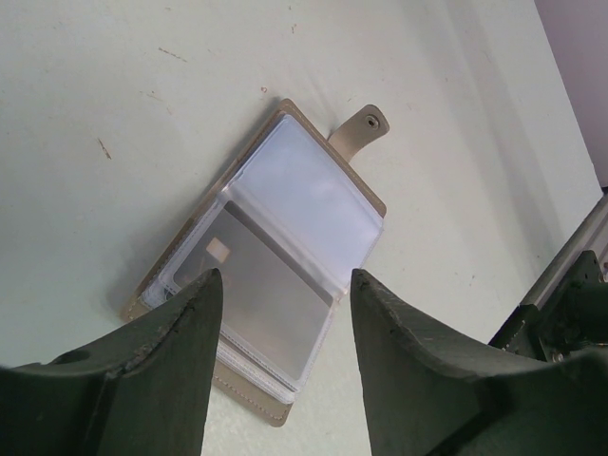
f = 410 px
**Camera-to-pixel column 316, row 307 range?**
That's 0.231 meters.

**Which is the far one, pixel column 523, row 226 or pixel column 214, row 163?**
Pixel column 523, row 226 lies farther out.

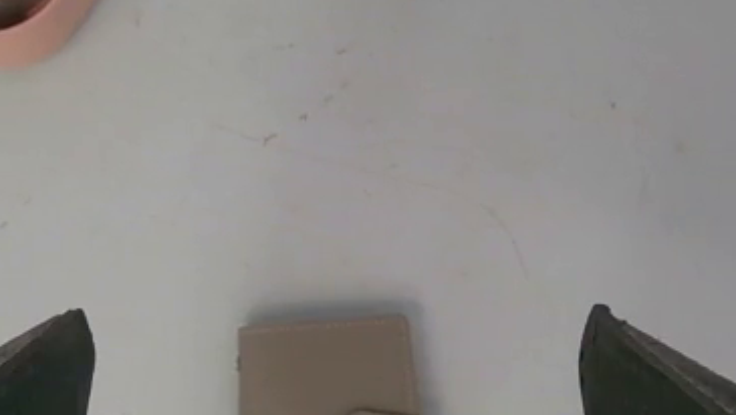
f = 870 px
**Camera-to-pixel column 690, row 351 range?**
That's 0.421 meters.

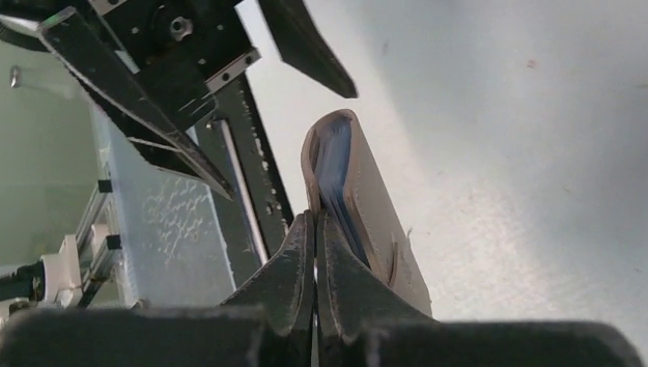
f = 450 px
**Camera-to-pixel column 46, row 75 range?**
That's 0.838 meters.

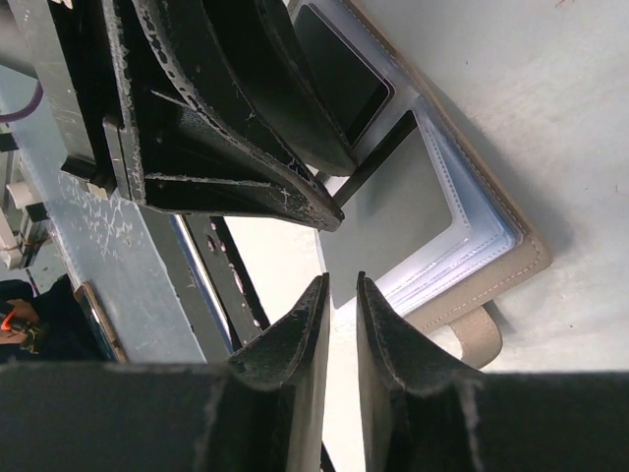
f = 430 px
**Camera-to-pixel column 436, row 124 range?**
That's 0.164 meters.

